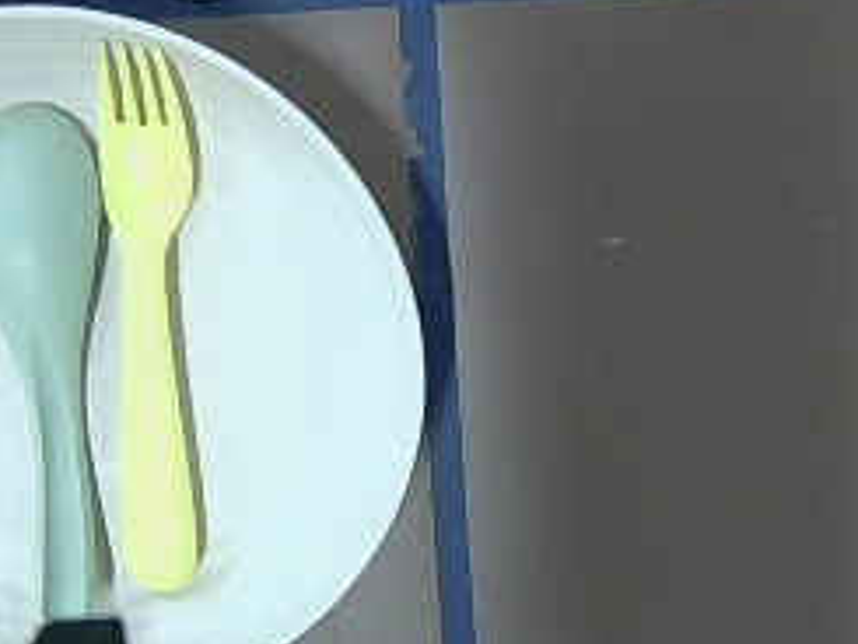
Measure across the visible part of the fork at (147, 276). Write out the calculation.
Real size: about 15.6 cm
Edge pixels: (145, 46), (151, 589)
Apparent size = sqrt((151 - 145)^2 + (589 - 46)^2) = 543 px
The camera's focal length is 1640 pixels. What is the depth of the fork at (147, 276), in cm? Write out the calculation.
Depth = focal length * real size / apparent size = 1640 * 15.6 / 543 = 47.1 cm
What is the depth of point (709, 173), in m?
0.45
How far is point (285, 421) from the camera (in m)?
0.47
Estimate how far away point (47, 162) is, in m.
0.44
